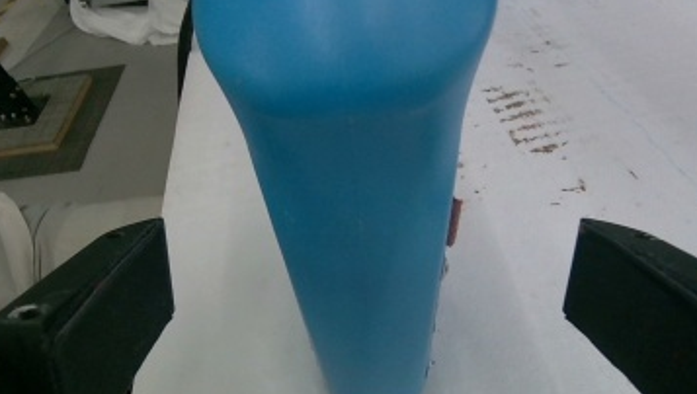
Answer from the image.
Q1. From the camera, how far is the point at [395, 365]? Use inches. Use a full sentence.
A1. Along the camera's viewing axis, the point at [395, 365] is 5.1in out.

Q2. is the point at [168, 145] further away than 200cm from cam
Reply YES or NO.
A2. NO

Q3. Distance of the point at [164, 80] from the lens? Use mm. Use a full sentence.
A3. The distance from the camera to the point at [164, 80] is 1503mm.

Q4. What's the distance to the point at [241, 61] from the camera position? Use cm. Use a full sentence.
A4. From where the picture was taken, the point at [241, 61] is about 6.1cm away.

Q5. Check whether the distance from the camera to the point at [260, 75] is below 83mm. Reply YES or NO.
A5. YES

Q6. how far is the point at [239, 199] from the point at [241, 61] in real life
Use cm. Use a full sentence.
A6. The distance separating the point at [241, 61] and the point at [239, 199] is roughly 20.6cm.

